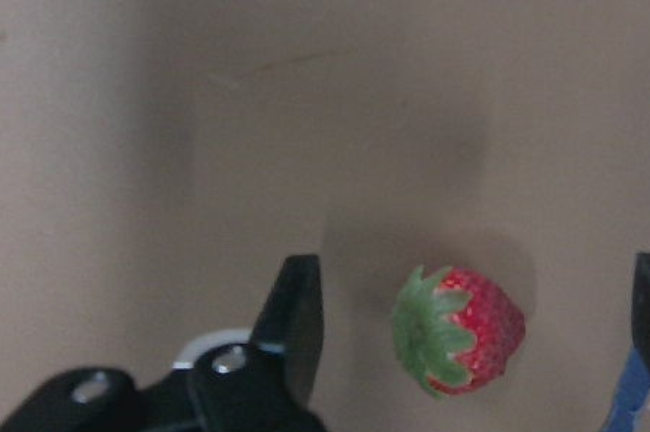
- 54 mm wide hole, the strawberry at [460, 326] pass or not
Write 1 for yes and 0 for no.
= 1
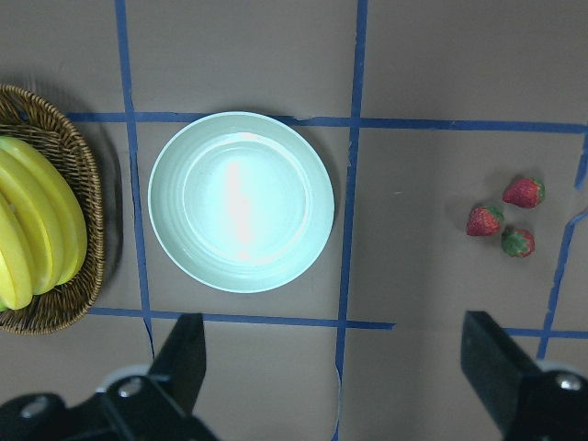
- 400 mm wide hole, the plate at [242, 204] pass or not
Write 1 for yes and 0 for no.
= 1
